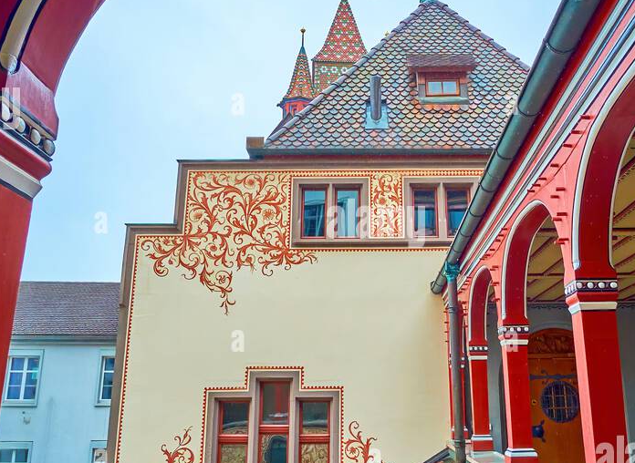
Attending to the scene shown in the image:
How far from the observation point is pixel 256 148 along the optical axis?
924cm

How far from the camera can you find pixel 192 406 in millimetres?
8212

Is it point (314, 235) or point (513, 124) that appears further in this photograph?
point (314, 235)

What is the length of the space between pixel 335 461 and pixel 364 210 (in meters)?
3.76

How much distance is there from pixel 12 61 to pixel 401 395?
7.17m

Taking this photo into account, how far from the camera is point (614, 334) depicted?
3.20 meters

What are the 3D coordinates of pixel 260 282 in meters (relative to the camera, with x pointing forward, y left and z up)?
(8.70, 0.82, -0.78)

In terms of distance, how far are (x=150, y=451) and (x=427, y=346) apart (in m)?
4.19

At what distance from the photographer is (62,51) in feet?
6.99

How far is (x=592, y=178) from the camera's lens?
3110mm

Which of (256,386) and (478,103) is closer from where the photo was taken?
(256,386)

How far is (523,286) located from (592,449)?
221 cm

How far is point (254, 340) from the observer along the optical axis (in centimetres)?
846

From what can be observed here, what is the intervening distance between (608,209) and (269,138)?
6884mm

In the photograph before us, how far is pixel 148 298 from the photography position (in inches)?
345

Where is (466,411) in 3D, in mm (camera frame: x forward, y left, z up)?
(8643, -2366, -2850)

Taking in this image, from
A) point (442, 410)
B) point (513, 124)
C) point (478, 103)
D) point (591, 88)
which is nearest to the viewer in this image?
point (591, 88)

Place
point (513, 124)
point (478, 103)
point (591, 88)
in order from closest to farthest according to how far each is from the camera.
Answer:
point (591, 88) < point (513, 124) < point (478, 103)

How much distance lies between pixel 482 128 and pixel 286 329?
15.3 feet

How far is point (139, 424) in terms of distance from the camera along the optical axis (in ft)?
26.9

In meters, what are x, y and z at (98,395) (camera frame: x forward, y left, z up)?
(17.90, 6.57, -5.04)

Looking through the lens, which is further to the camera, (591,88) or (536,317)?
(536,317)

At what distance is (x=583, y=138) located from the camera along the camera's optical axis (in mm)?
3090
